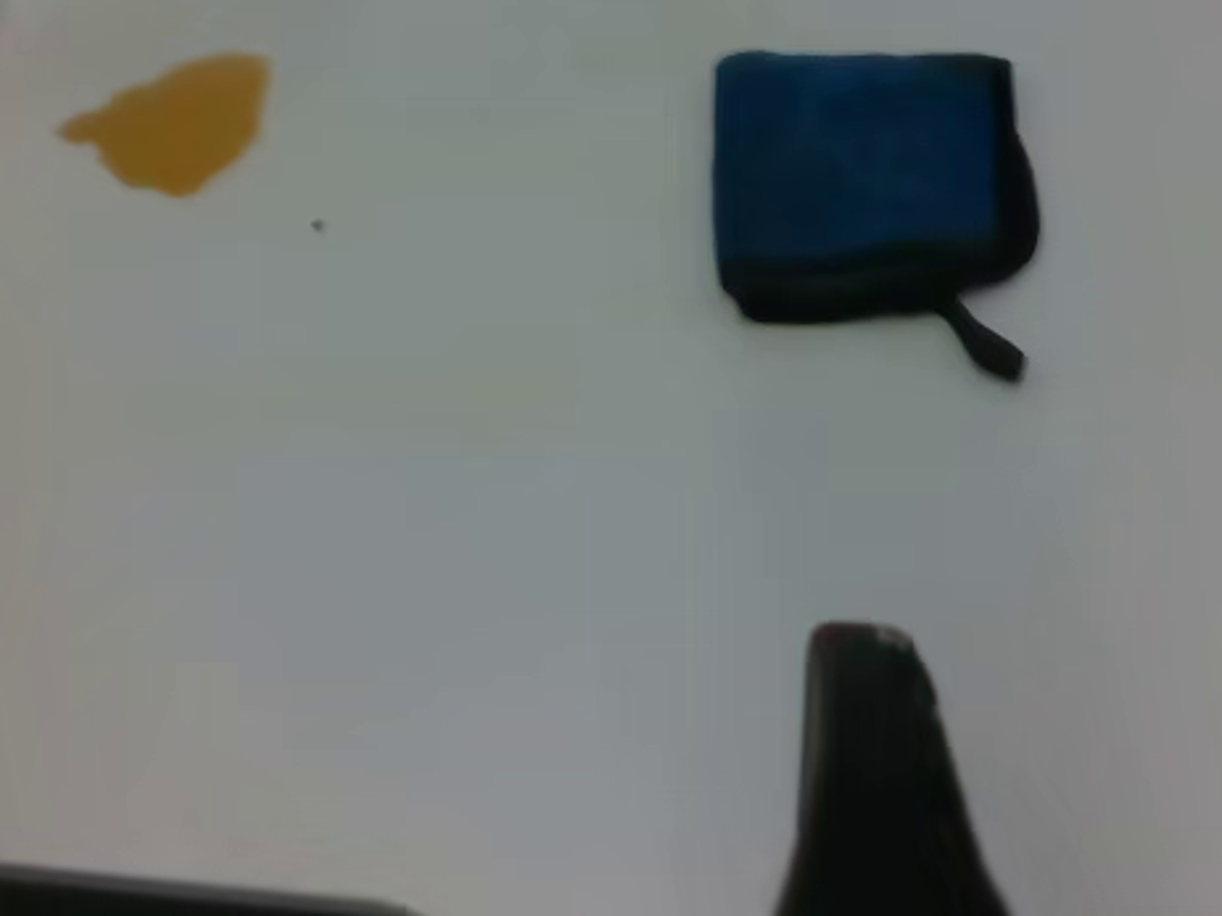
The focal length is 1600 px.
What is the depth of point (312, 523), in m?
0.540
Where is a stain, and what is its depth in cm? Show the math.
Location: (172, 130)
Edges: (107, 167), (265, 88)
Span in the image = sqrt((265 - 107)**2 + (167 - 88)**2) = 177 px
Real span ~ 6.9 cm
Distance from the camera = focal length * real span / span in the image = 1600 * 6.9 / 177 = 62.4 cm
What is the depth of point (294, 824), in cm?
48.5
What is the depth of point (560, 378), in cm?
56.4
